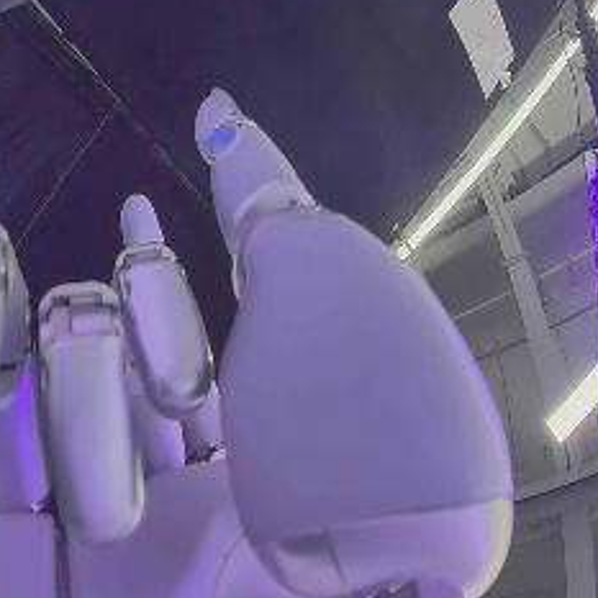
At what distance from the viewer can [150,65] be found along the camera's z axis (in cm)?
75.3

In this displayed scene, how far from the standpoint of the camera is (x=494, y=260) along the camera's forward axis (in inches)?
103.09

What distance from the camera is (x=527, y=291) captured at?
6.709ft

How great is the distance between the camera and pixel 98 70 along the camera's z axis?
0.711 metres

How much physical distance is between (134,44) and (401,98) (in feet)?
2.621

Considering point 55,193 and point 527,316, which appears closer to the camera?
point 55,193

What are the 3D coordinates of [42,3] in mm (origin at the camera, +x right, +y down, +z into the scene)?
(-616, -577, 565)

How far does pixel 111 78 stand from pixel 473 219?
3.075 m

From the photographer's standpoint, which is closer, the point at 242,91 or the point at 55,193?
the point at 55,193

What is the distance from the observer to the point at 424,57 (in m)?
0.957

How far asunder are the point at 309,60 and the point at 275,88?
11.5 cm

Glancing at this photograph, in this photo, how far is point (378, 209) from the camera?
1180 mm

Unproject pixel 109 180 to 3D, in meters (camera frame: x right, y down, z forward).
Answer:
(-0.482, -0.237, 0.774)

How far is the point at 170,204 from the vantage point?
3.078 ft

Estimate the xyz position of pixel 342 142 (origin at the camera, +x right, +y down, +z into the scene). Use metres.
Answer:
(0.141, -0.382, 1.024)

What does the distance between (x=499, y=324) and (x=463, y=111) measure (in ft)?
6.359

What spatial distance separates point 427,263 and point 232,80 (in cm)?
277.4

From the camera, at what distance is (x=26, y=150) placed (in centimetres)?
59.0

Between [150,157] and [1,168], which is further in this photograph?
[150,157]

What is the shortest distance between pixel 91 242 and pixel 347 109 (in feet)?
2.554

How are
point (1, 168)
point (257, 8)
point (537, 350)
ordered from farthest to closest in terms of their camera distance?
point (537, 350), point (257, 8), point (1, 168)

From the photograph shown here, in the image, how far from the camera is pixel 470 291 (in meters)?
2.768

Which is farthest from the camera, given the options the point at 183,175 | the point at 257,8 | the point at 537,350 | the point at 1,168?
the point at 537,350
